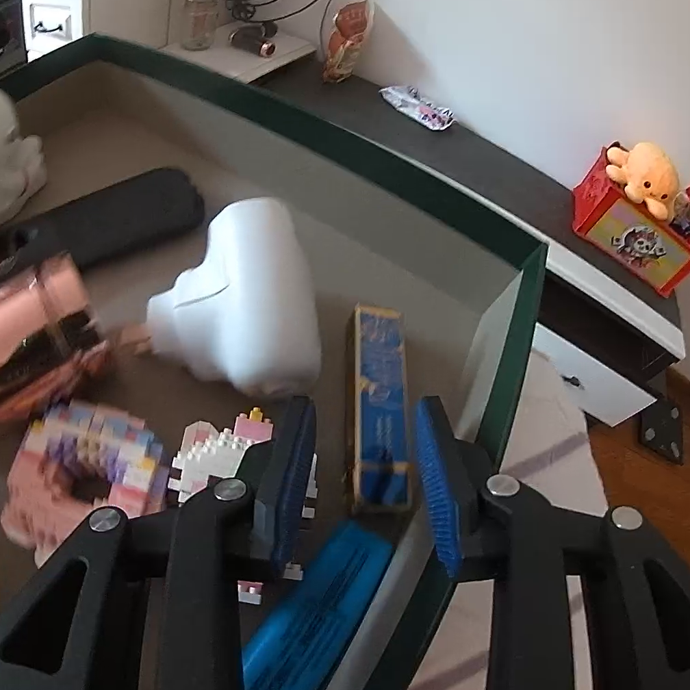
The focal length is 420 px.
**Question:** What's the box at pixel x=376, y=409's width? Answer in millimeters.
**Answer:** approx. 21 mm

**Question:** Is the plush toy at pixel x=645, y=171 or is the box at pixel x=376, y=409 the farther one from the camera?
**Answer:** the plush toy

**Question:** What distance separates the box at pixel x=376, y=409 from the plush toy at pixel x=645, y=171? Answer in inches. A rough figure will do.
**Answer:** approx. 35 in

